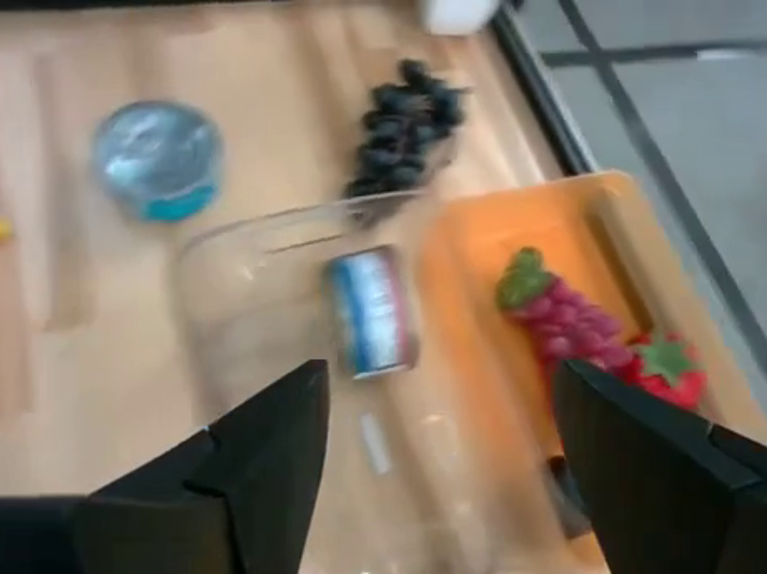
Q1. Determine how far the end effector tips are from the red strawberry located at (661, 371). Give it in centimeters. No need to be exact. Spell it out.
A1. thirty-two centimetres

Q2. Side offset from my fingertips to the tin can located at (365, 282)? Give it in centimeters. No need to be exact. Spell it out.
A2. three centimetres left

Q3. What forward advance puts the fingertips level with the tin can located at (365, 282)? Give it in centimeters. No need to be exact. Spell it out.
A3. twenty-one centimetres

